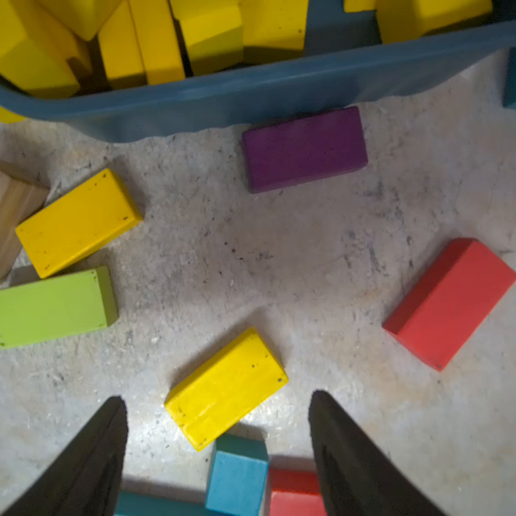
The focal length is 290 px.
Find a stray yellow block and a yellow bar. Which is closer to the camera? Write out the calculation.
Stray yellow block: pixel (242, 375), depth: about 14.8 cm
Yellow bar: pixel (162, 33), depth: about 11.5 cm
Depths: 11.5 < 14.8
Closer: yellow bar
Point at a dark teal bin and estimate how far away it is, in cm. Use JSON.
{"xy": [277, 101], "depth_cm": 12.6}
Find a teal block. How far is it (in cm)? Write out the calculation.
Location: (239, 459)
Endpoints: (211, 471), (265, 481)
Apparent span = sqrt((265 - 211)^2 + (481 - 471)^2) = 55 px
Physical span: about 2.8 cm
Depth = focal length * physical span / apparent span = 290 * 2.8 / 55 = 14.8 cm
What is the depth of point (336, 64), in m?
0.094
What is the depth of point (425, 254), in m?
0.159
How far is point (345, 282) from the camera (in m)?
0.160
